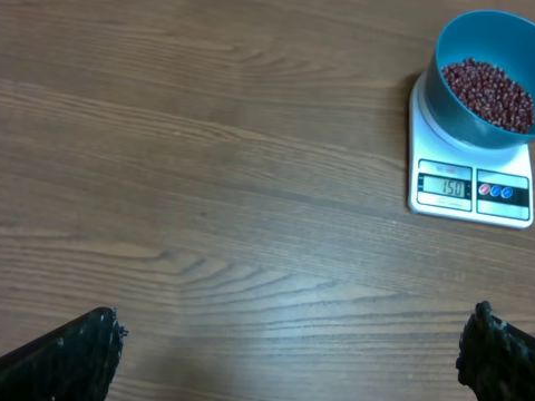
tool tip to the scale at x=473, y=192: 394 mm
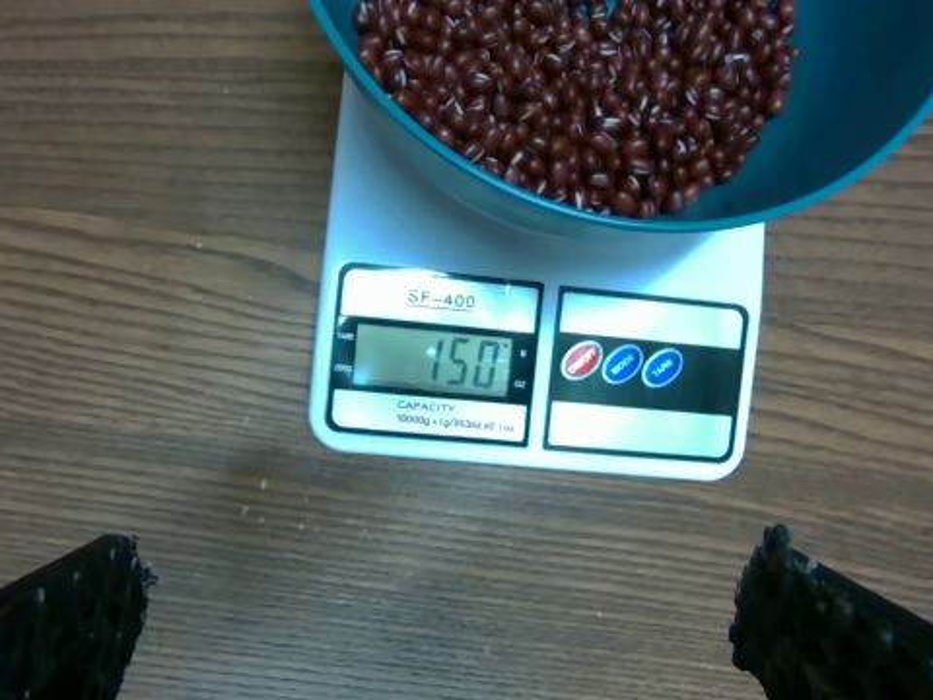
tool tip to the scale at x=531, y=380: 125 mm
